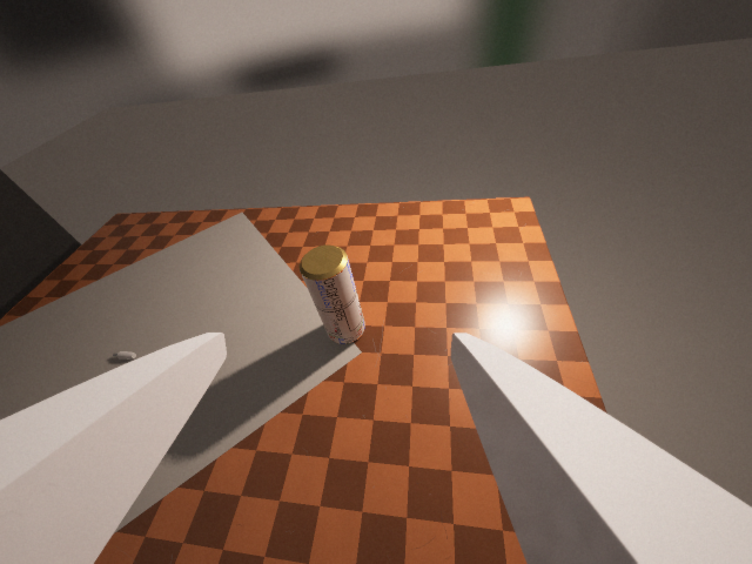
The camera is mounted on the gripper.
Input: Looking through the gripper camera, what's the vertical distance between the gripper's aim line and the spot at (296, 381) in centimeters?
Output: 18.0 centimetres down.
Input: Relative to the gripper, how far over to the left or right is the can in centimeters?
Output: 2.7 centimetres left.
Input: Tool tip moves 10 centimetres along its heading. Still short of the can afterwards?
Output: Yes.
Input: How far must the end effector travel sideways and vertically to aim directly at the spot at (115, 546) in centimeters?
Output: 23.3 centimetres left, 27.6 centimetres down.
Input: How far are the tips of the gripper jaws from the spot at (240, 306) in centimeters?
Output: 42.6 centimetres.
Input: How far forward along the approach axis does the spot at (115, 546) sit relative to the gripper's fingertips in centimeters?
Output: 11.7 centimetres.
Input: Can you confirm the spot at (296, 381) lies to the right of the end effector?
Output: No.
